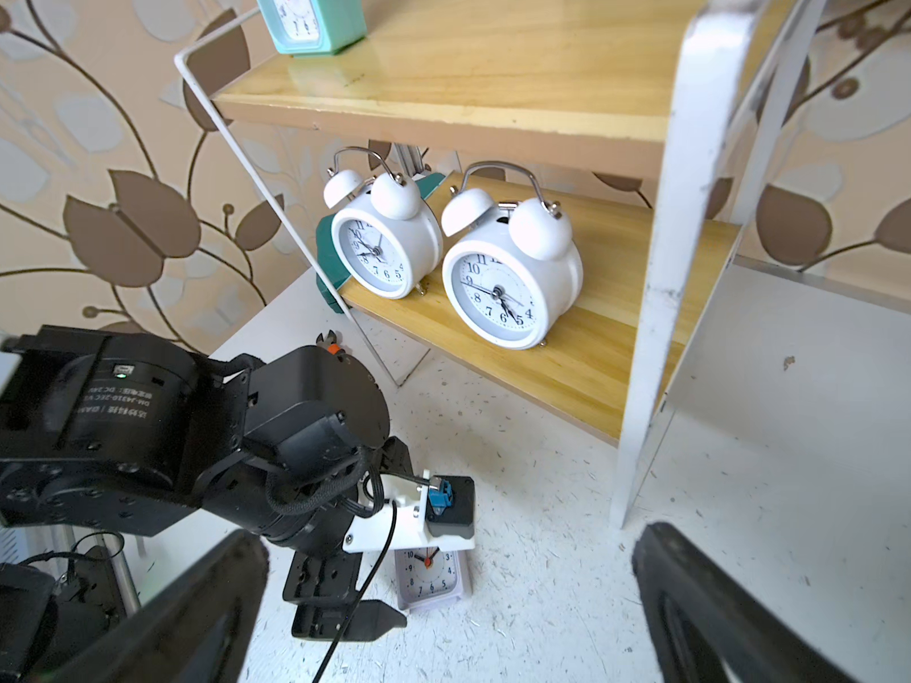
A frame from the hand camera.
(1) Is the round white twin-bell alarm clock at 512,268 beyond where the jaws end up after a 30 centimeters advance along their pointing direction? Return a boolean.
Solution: False
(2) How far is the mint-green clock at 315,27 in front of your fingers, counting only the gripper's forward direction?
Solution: Approx. 20.3 centimeters.
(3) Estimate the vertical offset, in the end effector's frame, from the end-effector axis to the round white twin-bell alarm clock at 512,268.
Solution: Up: 2.1 centimeters.
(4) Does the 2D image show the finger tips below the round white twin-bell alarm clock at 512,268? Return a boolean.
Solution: True.
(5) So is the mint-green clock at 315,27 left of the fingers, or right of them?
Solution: Left.
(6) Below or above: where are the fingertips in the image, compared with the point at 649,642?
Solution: Above.
